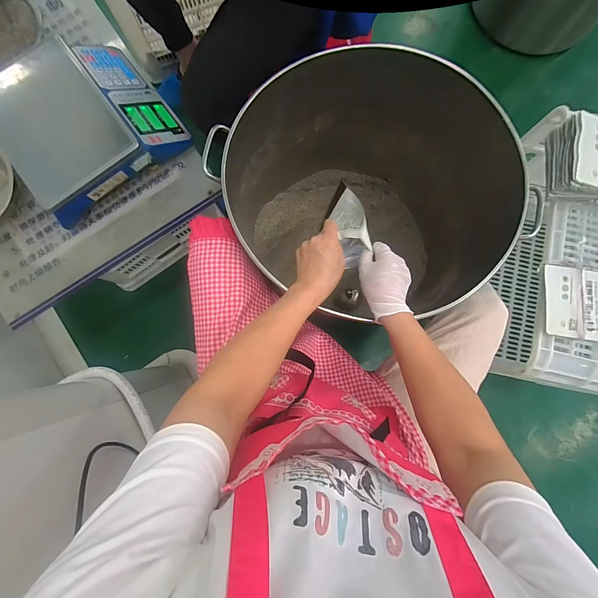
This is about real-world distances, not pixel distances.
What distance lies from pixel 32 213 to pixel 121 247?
0.22 metres

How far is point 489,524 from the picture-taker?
24.9cm

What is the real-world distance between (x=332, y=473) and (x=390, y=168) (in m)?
0.90

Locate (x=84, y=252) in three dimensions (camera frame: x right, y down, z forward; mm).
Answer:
(-486, -105, 666)

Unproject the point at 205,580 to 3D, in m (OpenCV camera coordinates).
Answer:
(-0.050, 0.151, 0.158)

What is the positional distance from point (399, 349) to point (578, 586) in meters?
0.25

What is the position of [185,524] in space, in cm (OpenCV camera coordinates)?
(-7.4, 14.8, 19.3)

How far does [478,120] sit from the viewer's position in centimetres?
65.9

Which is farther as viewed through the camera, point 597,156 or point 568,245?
point 568,245

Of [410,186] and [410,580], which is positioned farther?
[410,186]

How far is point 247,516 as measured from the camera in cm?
19.9

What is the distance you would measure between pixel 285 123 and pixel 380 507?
70.2cm

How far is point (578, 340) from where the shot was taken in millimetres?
564

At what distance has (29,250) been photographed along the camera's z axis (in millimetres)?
667

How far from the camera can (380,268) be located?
448mm

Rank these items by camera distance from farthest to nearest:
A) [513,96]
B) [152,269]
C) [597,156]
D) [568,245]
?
[513,96] > [152,269] > [568,245] > [597,156]

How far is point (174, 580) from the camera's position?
0.16 meters

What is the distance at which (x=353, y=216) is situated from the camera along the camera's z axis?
1.766 feet

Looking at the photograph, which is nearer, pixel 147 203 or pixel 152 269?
pixel 147 203

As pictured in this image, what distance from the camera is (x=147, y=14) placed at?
808mm

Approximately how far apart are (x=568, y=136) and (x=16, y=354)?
1406mm

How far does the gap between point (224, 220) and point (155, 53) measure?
0.94 meters

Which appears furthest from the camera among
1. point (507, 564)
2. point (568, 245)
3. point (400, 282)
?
point (568, 245)
